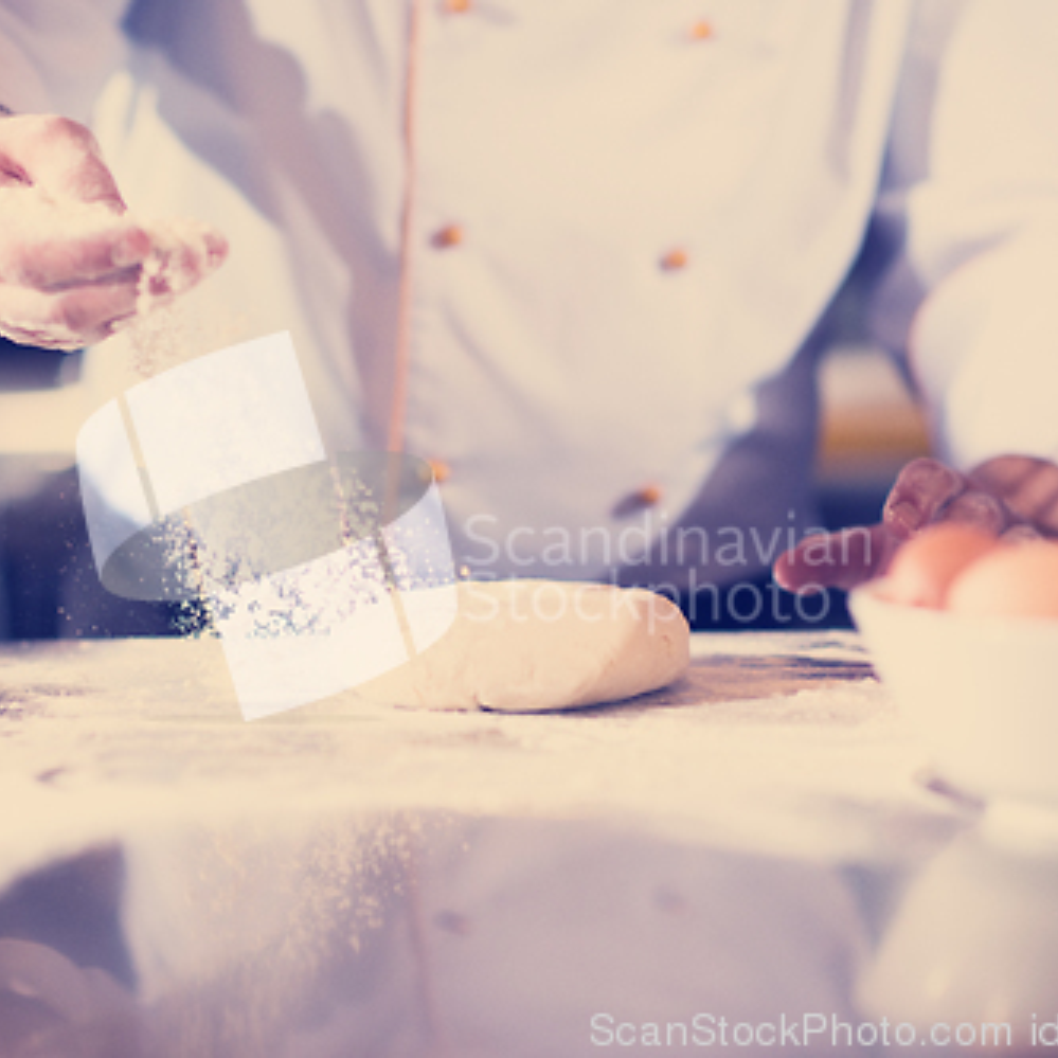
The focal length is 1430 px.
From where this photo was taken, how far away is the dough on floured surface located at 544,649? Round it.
72 centimetres.
